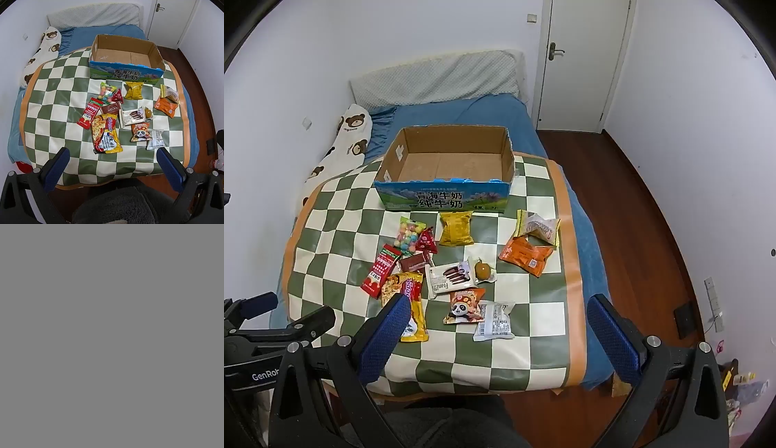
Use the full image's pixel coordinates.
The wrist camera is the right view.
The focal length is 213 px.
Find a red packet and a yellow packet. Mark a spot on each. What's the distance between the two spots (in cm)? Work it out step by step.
Red packet: pixel (379, 270), depth ≈ 46.7 cm
Yellow packet: pixel (456, 228), depth ≈ 49.6 cm
Difference in the image plane ≈ 22.4 cm
Depth difference = 49.6 - 46.7 = 2.9 cm
Straight-line distance = sqrt(difference in the image plane^2 + depth difference^2) = sqrt(22.4^2 + 2.9^2) = 22.6 cm
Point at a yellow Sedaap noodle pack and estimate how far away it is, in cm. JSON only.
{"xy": [416, 310], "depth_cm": 44.2}
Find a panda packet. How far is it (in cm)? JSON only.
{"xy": [464, 306], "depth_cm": 41.6}
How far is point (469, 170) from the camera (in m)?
0.630
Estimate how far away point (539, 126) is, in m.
2.080
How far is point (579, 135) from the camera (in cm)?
212.4
